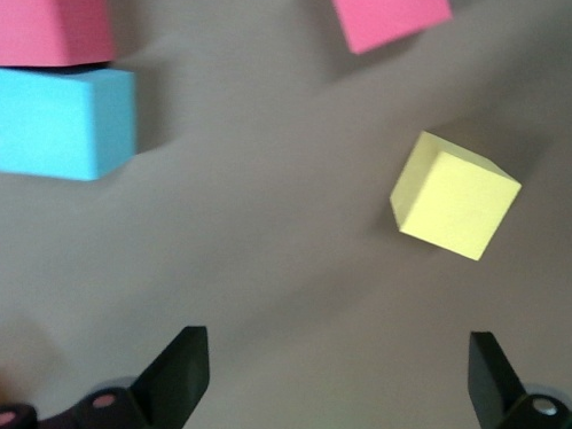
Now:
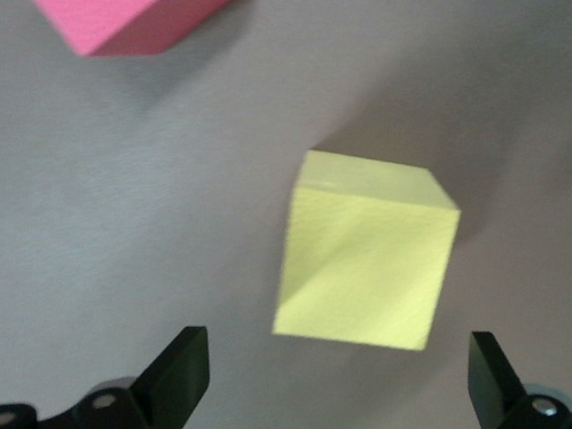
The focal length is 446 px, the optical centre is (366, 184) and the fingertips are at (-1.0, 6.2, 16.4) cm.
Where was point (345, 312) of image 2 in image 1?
[442, 229]
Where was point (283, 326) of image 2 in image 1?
[406, 228]
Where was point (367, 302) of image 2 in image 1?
[455, 226]
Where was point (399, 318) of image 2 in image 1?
[470, 239]
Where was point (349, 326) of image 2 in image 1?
[442, 237]
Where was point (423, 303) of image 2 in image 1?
[486, 233]
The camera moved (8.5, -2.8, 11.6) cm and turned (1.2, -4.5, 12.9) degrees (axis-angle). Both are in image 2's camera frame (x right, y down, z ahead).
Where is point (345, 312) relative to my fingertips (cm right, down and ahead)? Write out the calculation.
Match in image 1: (442, 229)
Lens distortion: small
Without the rotation = (442, 229) rotated by (-1.2, 4.5, -12.9) degrees = (488, 217)
Parallax in x = 488 - 345 = 143 px
Pixels from centre = 488 - 366 = 122 px
Depth = (focal length * move right - pixels from centre * move ahead) / parallax = (446 * 8.5 - 122 * 11.6) / 143 = (3791 - 1415.2) / 143 = 2375.8 / 143 = 16.6 cm
Right of the camera = (x - centre x) * depth / focal length = (345 - 366) * 16.6 / 446 = -0.8 cm
Down from the camera = (y - centre y) * depth / focal length = (312 - 184) * 16.6 / 446 = 4.8 cm
From the fingertips = (right, down, depth) - fingertips = (-0.8, 4.8, 16.6) - (-1.0, 6.2, 16.4) = (0.2, -1.4, 0.2) cm
Is that point where the fingertips would close? maybe
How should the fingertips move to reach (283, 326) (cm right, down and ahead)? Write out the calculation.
Match in image 1: (406, 228)
Lens distortion: small
Without the rotation = (406, 228) rotated by (-1.2, 4.5, -12.9) degrees = (451, 224)
Parallax in x = 451 - 283 = 168 px
Pixels from centre = 451 - 366 = 85 px
Depth = (focal length * move right - pixels from centre * move ahead) / parallax = (446 * 8.5 - 85 * 11.6) / 168 = (3791 - 986) / 168 = 2805 / 168 = 16.7 cm
Right of the camera = (x - centre x) * depth / focal length = (283 - 366) * 16.7 / 446 = -3.1 cm
Down from the camera = (y - centre y) * depth / focal length = (326 - 184) * 16.7 / 446 = 5.3 cm
From the fingertips = (right, down, depth) - fingertips = (-3.1, 5.3, 16.7) - (-1.0, 6.2, 16.4) = (-2.1, -0.9, 0.3) cm
Is that point where the fingertips would close? maybe
